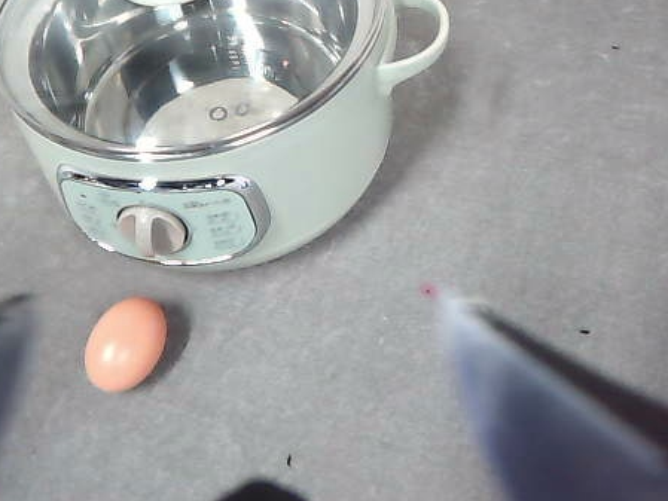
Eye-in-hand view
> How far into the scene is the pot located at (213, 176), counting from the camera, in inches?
13.6in
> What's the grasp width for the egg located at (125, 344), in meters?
0.043m
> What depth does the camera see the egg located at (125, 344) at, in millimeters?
386mm
